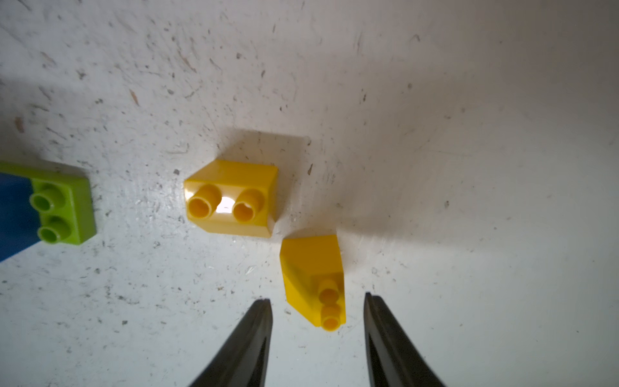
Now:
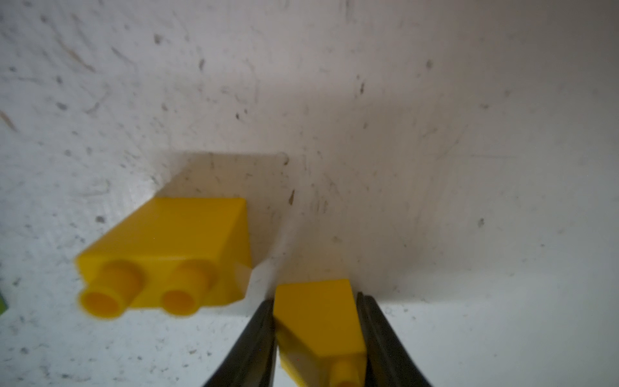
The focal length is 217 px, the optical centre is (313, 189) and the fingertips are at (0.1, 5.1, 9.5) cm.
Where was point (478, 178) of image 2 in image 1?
[444, 169]
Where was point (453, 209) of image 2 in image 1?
[425, 190]
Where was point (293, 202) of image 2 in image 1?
[311, 173]
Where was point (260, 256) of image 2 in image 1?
[282, 212]
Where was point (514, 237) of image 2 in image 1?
[472, 219]
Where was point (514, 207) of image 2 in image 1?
[471, 194]
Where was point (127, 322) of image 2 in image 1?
[177, 255]
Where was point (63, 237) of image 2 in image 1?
[149, 182]
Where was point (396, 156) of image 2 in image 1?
[385, 147]
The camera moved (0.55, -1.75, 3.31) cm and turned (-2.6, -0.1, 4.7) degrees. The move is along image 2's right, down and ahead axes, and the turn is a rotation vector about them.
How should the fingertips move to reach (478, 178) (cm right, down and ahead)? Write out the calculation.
Match in image 1: (444, 169)
Lens distortion: small
Without the rotation = (444, 169) rotated by (2.6, 0.1, -4.7) degrees = (443, 148)
Disparity in x = 443 − 478 = -35 px
Pixels from centre = 443 − 313 = 130 px
Depth = (focal length × move right − pixels from centre × move ahead) ÷ disparity = (217 × 0.55 − 130 × 3.31) ÷ (-35) = (119.35 − 430.3) ÷ (-35) = -310.95 ÷ (-35) = 8.9 cm
Right of the camera = (x − centre x) × depth ÷ focal length = (478 − 313) × 8.9 ÷ 217 = 6.8 cm
Down from the camera = (y − centre y) × depth ÷ focal length = (178 − 189) × 8.9 ÷ 217 = -0.5 cm
From the fingertips = (right, down, depth) − fingertips = (6.8, -0.5, 8.9) − (0.1, 5.1, 9.5) = (6.7, -5.6, -0.6) cm
If I closed now, would that point be between the fingertips? no
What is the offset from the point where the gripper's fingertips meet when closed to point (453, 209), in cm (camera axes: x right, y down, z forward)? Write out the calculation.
Match in image 1: (425, 190)
Lens distortion: small
Without the rotation = (425, 190) rotated by (2.6, 0.1, -4.7) degrees = (425, 171)
Disparity in y = 171 − 209 = -38 px
Pixels from centre = 171 − 189 = -18 px
Depth = (focal length × move down − pixels from centre × move ahead) ÷ disparity = (217 × (-1.75) − (-18) × 3.31) ÷ (-38) = (-379.75 − (-59.58)) ÷ (-38) = -320.17 ÷ (-38) = 8.4 cm
Right of the camera = (x − centre x) × depth ÷ focal length = (453 − 313) × 8.4 ÷ 217 = 5.4 cm
Down from the camera = (y − centre y) × depth ÷ focal length = (209 − 189) × 8.4 ÷ 217 = 0.8 cm
From the fingertips = (right, down, depth) − fingertips = (5.4, 0.8, 8.4) − (0.1, 5.1, 9.5) = (5.3, -4.3, -1.1) cm
If I closed now, would that point be between the fingertips? no
